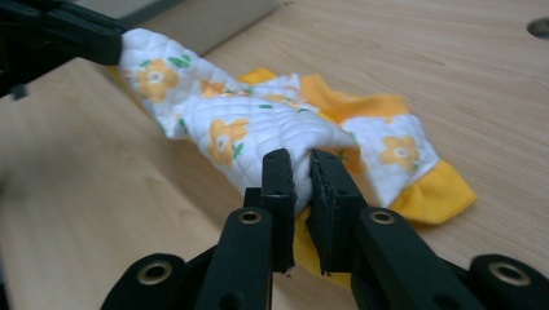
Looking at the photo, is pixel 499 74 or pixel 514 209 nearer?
pixel 514 209

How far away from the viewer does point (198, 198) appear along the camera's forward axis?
0.235m

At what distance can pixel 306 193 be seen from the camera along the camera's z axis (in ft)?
0.318

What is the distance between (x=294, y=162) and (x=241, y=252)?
5.4 centimetres

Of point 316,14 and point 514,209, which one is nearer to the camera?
point 514,209

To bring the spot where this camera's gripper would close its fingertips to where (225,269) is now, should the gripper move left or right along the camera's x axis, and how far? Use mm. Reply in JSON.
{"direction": "left", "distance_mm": 18}

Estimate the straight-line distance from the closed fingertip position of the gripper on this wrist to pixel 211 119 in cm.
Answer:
7.4

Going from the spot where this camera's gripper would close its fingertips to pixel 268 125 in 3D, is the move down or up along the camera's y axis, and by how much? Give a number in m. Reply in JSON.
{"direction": "up", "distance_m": 0.021}

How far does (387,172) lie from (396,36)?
0.731ft

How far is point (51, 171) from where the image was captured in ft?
0.966

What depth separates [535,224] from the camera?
0.173 m

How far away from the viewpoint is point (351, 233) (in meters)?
0.077

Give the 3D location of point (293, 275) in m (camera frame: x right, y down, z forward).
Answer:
(0.012, 0.078, 0.181)

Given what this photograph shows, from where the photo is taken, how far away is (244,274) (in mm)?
52

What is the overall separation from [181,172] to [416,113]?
217 mm

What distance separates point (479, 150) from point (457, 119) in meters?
0.035

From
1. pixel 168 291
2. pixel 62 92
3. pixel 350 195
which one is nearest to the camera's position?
pixel 168 291

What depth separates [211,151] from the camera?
16.0 centimetres

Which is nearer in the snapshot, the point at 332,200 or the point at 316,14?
the point at 332,200

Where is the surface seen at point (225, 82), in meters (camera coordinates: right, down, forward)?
(-0.034, -0.052, 0.202)

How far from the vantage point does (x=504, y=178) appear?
19.5 cm

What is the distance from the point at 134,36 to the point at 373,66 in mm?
232

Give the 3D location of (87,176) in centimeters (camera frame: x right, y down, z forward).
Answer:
(-18.6, 2.2, 27.8)

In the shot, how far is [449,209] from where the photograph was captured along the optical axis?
0.585 ft

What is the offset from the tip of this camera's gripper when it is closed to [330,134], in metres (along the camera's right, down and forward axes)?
(0.018, -0.016, 0.019)

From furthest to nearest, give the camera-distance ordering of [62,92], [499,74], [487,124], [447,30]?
[62,92], [447,30], [499,74], [487,124]

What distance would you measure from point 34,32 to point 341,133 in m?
0.189
